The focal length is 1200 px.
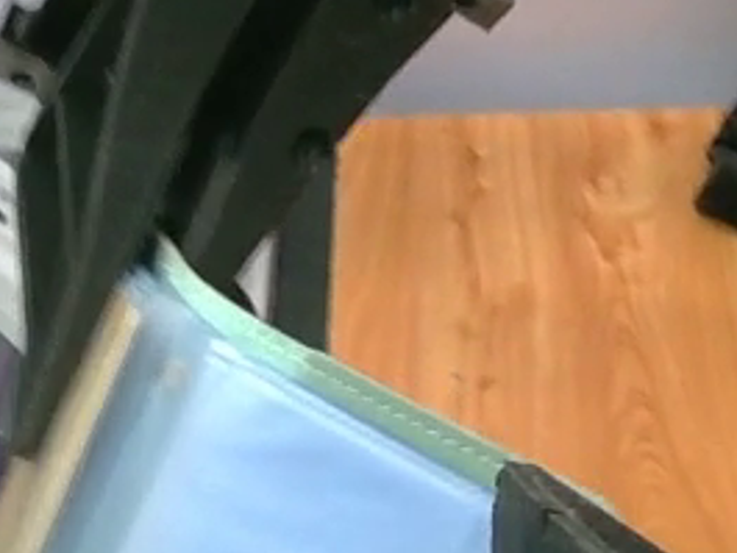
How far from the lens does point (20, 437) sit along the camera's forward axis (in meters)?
0.23

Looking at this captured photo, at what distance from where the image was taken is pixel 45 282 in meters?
0.25

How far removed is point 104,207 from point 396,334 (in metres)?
0.47

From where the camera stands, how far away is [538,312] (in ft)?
2.29

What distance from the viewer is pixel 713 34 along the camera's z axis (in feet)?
2.60

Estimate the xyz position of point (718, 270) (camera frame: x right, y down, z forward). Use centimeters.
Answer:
(19.9, -0.2, 71.1)

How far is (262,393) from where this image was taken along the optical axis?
0.19 m

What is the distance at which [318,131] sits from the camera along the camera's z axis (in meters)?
0.24

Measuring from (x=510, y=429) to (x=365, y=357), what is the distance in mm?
91

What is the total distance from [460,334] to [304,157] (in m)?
0.46

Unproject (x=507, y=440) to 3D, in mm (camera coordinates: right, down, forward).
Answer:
(72, 88, 643)

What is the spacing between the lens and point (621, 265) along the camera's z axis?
718mm

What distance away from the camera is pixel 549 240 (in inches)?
28.86

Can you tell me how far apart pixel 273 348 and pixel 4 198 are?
1.105ft

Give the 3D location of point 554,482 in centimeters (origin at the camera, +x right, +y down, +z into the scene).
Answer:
(2.0, 2.3, 13.6)

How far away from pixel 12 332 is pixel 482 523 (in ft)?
1.24

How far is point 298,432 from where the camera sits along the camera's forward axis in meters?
0.19

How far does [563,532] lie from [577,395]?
55.0 cm
